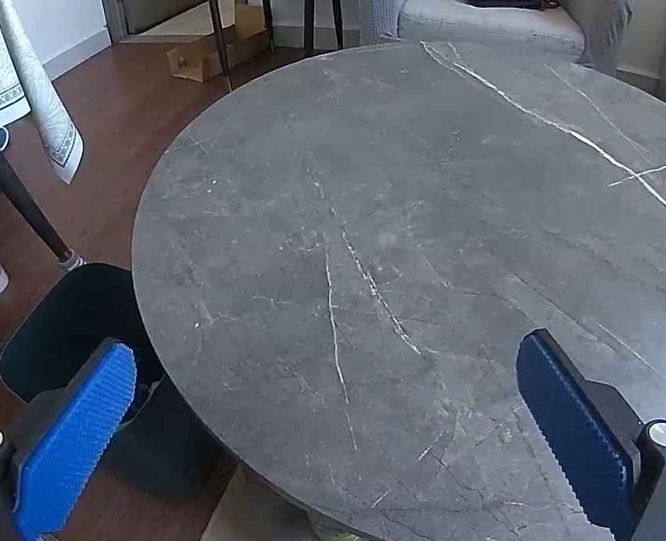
lens-to-round grey marble table at (x=466, y=265) distance: 0.241 meters.
front-most of the point at (x=45, y=6), the point at (x=388, y=201): The point at (x=388, y=201).
the point at (x=650, y=273) z-depth: 0.225 meters.
the round grey marble table at (x=466, y=265)–the point at (x=238, y=73) distance: 1.659 meters.
depth of the point at (x=554, y=480): 0.158 meters.
deeper of the point at (x=556, y=116) and the point at (x=162, y=110): The point at (x=162, y=110).
